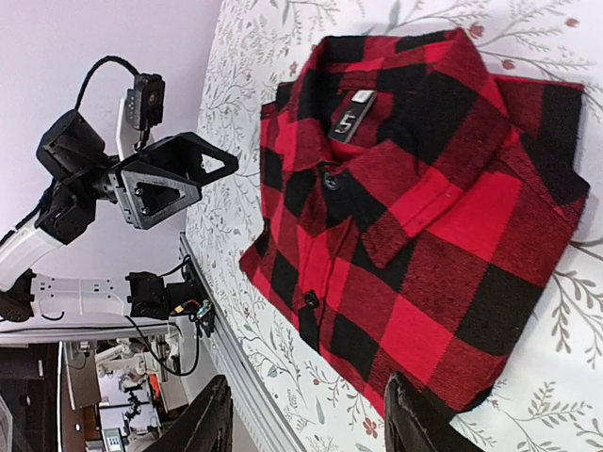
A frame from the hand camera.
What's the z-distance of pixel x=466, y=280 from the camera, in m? About 0.13m.
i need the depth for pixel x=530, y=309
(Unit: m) About 0.11m.
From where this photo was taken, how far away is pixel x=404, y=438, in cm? About 7cm.
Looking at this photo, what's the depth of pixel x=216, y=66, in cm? About 56cm.
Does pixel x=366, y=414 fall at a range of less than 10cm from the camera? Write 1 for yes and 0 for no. 0
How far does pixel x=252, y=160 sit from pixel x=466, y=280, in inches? About 13in.
